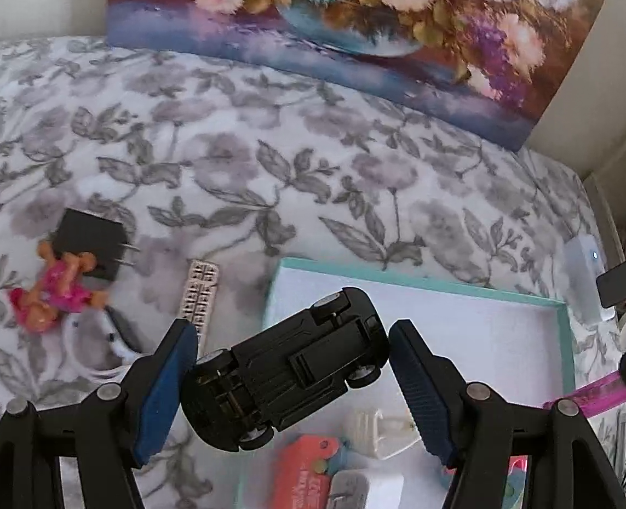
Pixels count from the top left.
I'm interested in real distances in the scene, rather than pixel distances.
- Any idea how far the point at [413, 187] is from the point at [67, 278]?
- 30.4cm
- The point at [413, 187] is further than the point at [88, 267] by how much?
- 13.8cm
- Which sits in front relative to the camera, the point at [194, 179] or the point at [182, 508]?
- the point at [182, 508]
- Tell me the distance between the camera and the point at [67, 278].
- 16.1cm
